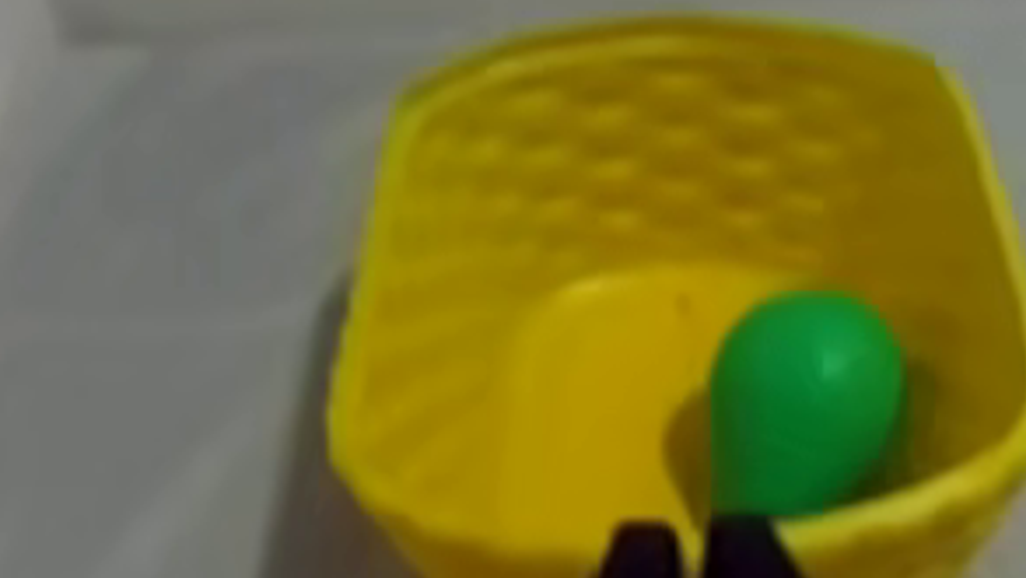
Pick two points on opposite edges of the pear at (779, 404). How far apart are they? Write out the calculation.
Physical size ≈ 6.3 cm
Opposite edges: (709, 404), (905, 404)
Apparent size = 905 - 709 = 196 px
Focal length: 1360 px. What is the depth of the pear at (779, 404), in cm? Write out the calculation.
Distance = focal length · physical size / apparent size = 1360 · 6.3 / 196 = 43.7 cm
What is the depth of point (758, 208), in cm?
52.4
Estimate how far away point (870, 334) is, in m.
0.43
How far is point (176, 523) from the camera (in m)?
0.46
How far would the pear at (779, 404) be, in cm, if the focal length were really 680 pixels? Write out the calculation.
Distance = focal length · physical size / apparent size = 680 · 6.3 / 196 = 21.9 cm
